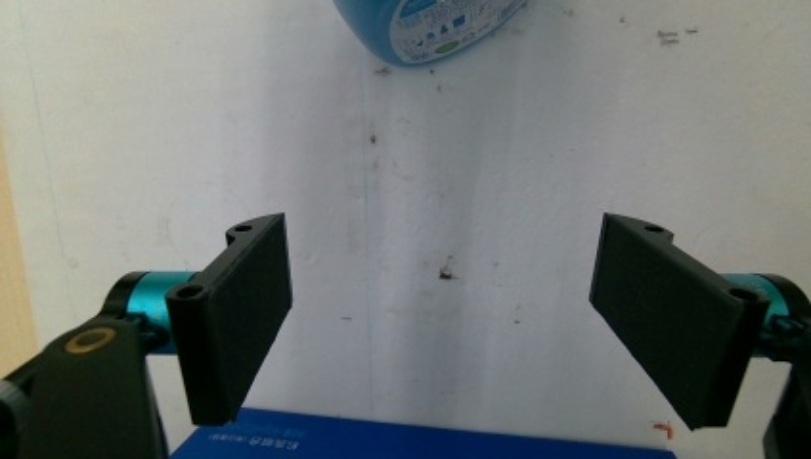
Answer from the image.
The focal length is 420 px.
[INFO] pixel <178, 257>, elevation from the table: 0.00 m
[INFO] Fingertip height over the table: 0.09 m
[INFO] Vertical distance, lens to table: 0.20 m
